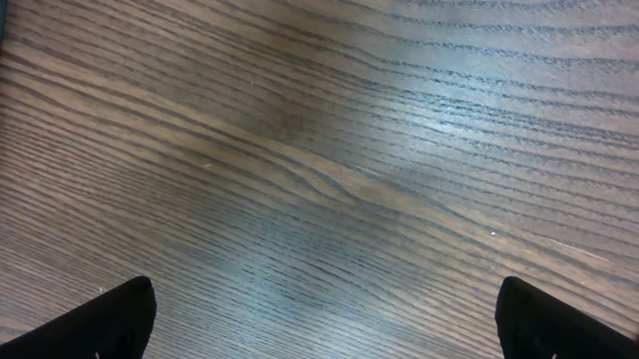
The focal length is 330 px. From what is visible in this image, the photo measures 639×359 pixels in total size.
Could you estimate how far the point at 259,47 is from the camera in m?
0.15

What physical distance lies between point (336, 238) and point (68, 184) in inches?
5.84

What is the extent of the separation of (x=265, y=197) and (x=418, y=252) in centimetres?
8.3

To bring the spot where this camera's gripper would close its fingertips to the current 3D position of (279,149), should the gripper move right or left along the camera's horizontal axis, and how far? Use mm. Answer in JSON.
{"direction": "left", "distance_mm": 20}

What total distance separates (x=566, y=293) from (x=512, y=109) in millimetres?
100

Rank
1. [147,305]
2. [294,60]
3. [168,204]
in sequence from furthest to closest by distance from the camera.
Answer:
[168,204], [294,60], [147,305]

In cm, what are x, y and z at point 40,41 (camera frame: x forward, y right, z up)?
(15.8, -13.8, 6.8)

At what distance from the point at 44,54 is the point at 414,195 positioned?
19.6 centimetres

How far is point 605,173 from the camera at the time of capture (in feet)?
0.49

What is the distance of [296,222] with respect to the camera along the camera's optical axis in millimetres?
168

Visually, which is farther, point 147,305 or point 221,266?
point 221,266

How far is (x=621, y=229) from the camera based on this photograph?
0.15 metres

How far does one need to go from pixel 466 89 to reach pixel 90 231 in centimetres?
21.0

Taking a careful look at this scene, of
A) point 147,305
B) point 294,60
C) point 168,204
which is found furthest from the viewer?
point 168,204

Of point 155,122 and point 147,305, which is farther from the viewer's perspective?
point 155,122

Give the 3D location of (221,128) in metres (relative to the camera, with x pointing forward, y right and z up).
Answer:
(0.160, -0.049, 0.026)

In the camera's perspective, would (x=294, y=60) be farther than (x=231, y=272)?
No

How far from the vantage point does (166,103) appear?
15.9 cm

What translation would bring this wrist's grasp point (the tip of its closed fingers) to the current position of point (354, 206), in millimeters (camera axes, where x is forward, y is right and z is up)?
(68, 18, 20)

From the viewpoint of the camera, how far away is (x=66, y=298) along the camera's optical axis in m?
0.19

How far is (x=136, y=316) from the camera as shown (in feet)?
0.28

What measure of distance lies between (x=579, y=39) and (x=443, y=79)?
2.28 inches

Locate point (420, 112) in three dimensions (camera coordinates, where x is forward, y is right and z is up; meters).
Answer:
(0.150, 0.046, 0.032)

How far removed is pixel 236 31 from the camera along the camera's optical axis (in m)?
0.15

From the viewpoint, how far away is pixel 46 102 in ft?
0.54

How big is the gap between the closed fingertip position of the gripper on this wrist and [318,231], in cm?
7.3

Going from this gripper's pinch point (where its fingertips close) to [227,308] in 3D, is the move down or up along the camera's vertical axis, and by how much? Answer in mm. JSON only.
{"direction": "down", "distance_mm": 39}
